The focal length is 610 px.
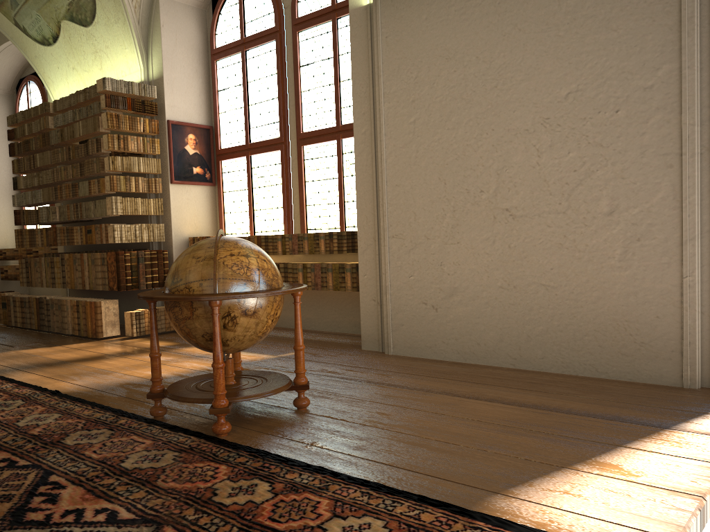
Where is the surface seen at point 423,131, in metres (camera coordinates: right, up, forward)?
(0.73, 1.56, 6.53)

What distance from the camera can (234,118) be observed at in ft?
32.8

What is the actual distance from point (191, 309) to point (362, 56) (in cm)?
411

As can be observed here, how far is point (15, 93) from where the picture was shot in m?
15.2

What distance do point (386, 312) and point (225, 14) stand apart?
19.7ft

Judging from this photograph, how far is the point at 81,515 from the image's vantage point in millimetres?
2998

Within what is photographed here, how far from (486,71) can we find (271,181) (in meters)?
4.39

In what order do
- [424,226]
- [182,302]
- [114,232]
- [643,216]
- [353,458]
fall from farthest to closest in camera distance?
[114,232]
[424,226]
[643,216]
[182,302]
[353,458]

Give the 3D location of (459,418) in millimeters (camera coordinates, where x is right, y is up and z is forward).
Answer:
(757, -1015, 4461)

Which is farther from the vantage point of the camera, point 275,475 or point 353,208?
point 353,208

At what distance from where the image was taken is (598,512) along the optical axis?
2.88m

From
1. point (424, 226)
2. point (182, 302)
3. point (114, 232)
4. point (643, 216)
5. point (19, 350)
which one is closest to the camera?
point (182, 302)

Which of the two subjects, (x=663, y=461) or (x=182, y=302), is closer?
(x=663, y=461)

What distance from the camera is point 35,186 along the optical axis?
35.7 ft

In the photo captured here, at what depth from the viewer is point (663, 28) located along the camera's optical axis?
4986 mm

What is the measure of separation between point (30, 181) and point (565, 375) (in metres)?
9.68

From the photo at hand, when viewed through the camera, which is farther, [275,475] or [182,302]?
[182,302]

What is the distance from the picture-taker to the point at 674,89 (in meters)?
4.97

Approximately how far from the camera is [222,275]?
171 inches

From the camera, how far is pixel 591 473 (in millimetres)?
3354

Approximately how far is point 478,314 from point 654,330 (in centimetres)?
166

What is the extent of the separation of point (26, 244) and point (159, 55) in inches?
169

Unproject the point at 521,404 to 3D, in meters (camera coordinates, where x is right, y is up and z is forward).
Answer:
(1.28, -0.98, 4.74)
